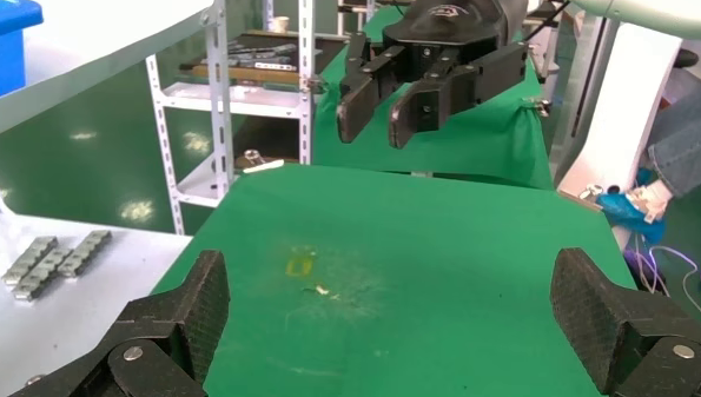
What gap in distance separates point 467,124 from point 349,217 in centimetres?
75.9

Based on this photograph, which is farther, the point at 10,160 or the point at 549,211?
the point at 10,160

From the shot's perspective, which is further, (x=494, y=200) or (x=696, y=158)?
(x=696, y=158)

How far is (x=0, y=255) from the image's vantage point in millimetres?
839

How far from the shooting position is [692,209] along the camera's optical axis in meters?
2.577

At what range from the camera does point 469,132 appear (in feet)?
4.701

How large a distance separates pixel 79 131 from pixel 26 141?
259 millimetres

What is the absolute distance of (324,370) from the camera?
1.702ft

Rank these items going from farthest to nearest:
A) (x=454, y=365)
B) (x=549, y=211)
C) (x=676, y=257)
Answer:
(x=676, y=257)
(x=549, y=211)
(x=454, y=365)

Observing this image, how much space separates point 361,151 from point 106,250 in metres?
0.810

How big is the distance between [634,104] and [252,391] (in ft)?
5.634

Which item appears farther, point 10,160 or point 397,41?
point 10,160

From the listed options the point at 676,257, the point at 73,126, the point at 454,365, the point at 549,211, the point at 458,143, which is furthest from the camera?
the point at 73,126

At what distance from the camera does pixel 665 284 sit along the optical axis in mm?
2046

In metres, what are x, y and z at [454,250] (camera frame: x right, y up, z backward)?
(0.146, -0.074, -0.721)

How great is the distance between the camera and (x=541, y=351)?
1.846ft

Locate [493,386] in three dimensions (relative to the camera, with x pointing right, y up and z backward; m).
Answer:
(0.147, -0.195, -0.517)

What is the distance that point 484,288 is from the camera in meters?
0.653

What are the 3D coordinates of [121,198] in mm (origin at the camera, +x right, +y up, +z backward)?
(-1020, -1, -2289)

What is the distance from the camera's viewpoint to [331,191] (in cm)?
84.7

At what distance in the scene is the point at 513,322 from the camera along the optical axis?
60.2cm

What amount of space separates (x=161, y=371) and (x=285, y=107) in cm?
145.1
